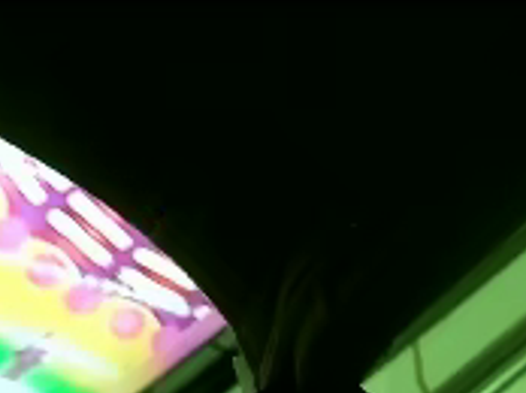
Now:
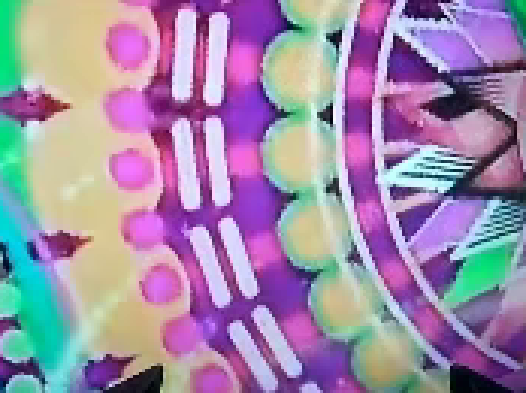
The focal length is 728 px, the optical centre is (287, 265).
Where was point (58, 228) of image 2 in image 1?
out of view
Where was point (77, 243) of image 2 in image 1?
out of view
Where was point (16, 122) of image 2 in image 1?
out of view
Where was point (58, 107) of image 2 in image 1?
out of view
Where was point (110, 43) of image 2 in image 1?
out of view
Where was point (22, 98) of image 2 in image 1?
out of view
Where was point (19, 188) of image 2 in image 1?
out of view
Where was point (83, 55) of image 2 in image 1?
out of view
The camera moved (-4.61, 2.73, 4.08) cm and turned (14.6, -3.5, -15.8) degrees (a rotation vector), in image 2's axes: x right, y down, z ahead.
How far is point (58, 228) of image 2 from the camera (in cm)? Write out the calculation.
Same point in image 1: out of view, so can't triangulate
Estimated depth ≈ 30.4 cm
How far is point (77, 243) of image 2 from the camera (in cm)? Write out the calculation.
Same point in image 1: out of view, so can't triangulate
Estimated depth ≈ 30.6 cm
